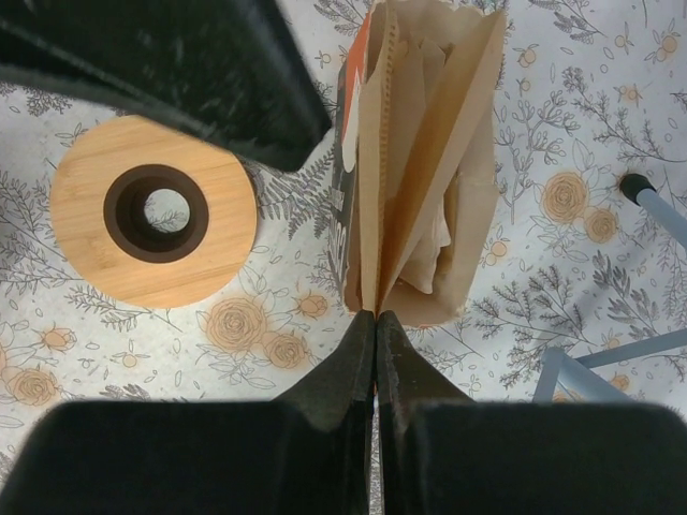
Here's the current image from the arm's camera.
> Work out how far the spot at column 393, row 178 is from the camera's viewpoint. I need it in millimetres.
135
> Work out how far the spot at column 84, row 132 is from the camera's viewpoint. I need it in millimetres.
307
> Work out how far the spot at column 279, row 195 is from the camera's viewpoint. I need it in millimetres.
326
